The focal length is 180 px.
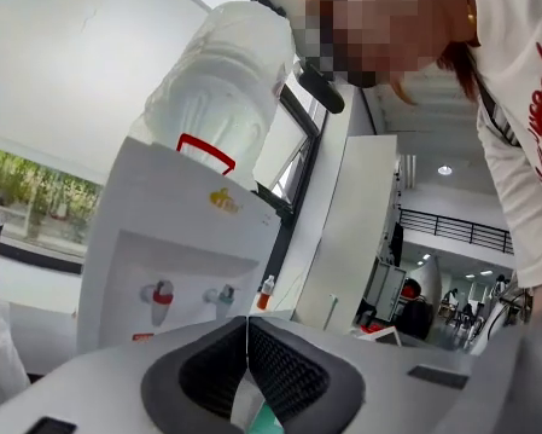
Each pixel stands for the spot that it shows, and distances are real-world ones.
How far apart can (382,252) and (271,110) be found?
129.7 cm

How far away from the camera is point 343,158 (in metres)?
1.47

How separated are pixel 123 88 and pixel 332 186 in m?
1.49

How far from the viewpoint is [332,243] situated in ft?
4.31

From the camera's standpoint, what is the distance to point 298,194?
5.164 ft

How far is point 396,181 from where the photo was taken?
1.27 meters

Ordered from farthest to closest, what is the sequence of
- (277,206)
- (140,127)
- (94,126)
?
1. (277,206)
2. (94,126)
3. (140,127)

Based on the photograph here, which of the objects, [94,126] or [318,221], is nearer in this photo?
[94,126]

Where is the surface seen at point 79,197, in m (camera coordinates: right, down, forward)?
(-0.864, -0.104, 0.566)

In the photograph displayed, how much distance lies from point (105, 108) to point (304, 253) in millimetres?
1535

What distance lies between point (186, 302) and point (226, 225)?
140mm

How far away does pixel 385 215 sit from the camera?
3.746 ft

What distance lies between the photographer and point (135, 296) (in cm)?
18.2

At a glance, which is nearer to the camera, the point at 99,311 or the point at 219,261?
the point at 99,311

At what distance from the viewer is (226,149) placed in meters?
0.30

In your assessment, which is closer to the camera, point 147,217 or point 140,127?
point 147,217

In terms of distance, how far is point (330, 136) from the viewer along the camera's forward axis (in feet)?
5.33

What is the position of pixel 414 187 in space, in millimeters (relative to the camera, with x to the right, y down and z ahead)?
(6477, -1348, 7265)

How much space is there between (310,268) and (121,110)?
59.88 inches

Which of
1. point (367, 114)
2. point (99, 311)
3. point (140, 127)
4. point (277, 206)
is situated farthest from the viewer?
point (367, 114)

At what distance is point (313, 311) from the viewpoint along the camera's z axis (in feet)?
4.00

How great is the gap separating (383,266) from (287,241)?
790 mm

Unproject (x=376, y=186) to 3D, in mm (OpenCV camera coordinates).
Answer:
(753, -219, 1237)
